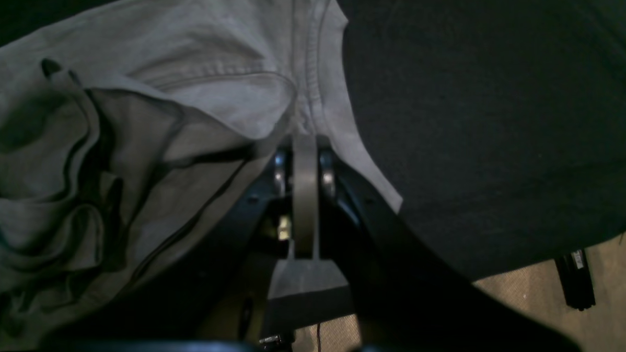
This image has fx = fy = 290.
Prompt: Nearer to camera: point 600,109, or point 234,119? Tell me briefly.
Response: point 234,119

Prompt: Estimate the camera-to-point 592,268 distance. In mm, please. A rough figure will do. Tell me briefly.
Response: It's roughly 908 mm from the lens.

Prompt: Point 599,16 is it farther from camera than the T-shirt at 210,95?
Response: yes

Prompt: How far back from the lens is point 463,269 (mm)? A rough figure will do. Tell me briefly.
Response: It's 200 mm away.

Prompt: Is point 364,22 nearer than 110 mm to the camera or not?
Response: no

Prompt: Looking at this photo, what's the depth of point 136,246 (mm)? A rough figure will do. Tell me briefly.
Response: It's about 185 mm away.

